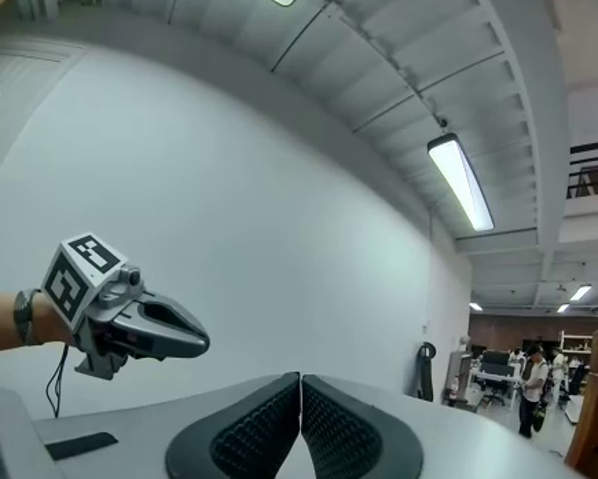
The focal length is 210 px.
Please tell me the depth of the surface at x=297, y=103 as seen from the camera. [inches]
From the viewpoint of this photo, the surface at x=297, y=103 is 47.5 inches away.
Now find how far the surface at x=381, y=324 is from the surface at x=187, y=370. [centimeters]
The surface at x=381, y=324 lies at a distance from the surface at x=187, y=370 of about 121.5 centimeters.
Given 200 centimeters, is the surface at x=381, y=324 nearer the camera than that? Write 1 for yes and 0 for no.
1
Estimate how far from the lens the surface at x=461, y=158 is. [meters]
From the viewpoint of this photo, the surface at x=461, y=158 is 1.016 meters away.
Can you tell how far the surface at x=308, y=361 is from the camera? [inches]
The surface at x=308, y=361 is at a depth of 37.1 inches.
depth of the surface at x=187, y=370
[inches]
The surface at x=187, y=370 is at a depth of 25.2 inches.
